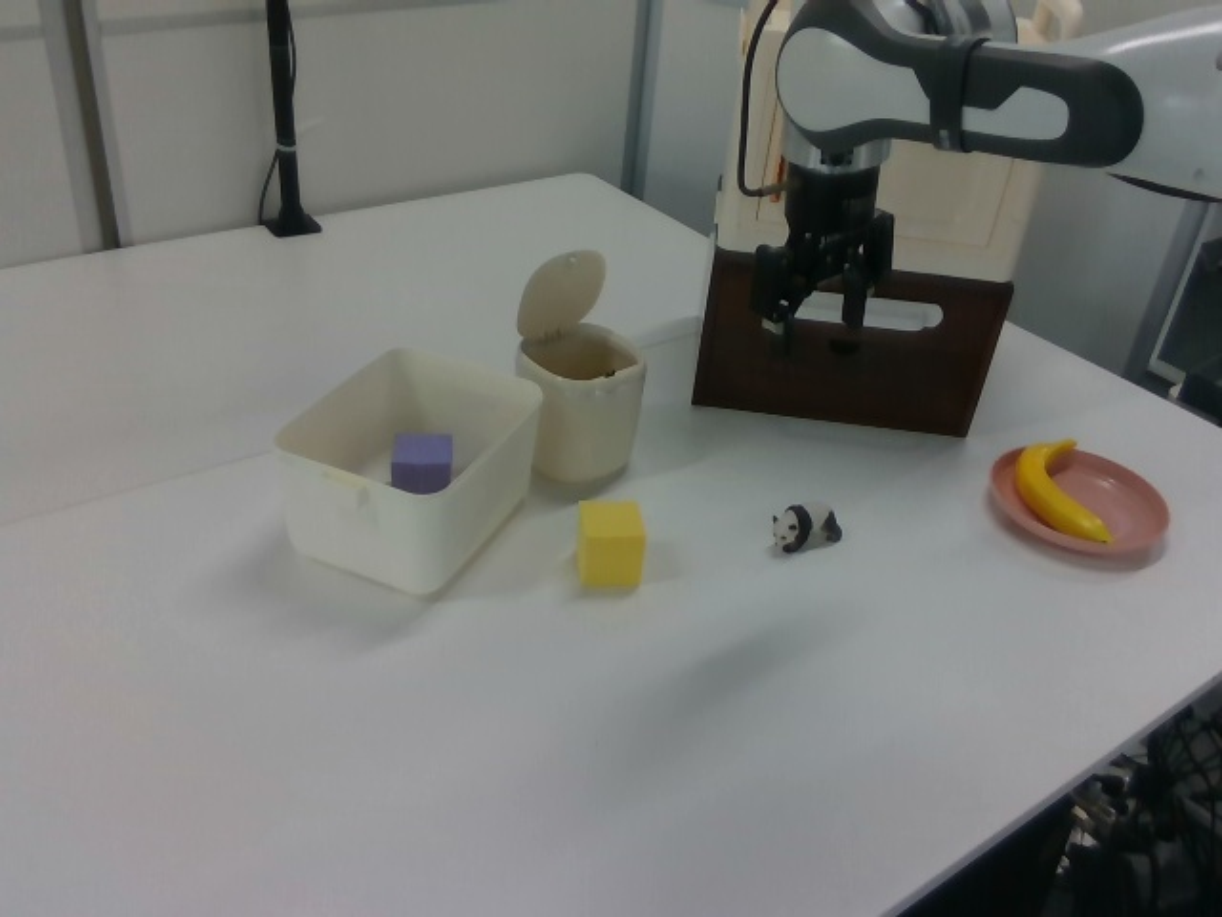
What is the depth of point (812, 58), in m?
0.754
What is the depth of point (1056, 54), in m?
0.660
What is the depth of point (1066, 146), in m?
0.664
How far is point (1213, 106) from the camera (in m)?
0.621
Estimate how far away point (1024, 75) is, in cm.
66.5
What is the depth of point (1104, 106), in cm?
64.2
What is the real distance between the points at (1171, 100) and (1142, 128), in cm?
2.0
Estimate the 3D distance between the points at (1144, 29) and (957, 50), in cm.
10.1
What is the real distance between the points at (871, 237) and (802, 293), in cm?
9.5
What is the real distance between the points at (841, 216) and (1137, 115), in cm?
31.5
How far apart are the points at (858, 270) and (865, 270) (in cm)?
1.0
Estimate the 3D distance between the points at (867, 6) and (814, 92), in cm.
6.2
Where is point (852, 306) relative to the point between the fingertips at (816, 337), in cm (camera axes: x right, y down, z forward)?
3.5, -2.9, 1.1
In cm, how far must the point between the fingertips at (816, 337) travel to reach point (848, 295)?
5.1
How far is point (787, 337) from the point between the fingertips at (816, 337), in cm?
5.3
